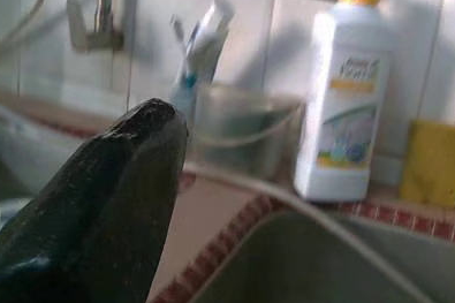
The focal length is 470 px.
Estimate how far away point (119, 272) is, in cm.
6.7
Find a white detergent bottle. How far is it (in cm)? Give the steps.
Location: (342, 100)
Endpoints: (309, 86), (384, 96)
Apparent span = √((384 - 309)² + (96 - 86)²) = 76 px
Physical span ≈ 7.4 cm
Depth = focal length · physical span / apparent span = 470 · 7.4 / 76 = 45.8 cm
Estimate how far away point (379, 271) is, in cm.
46.3
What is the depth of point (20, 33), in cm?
65.5
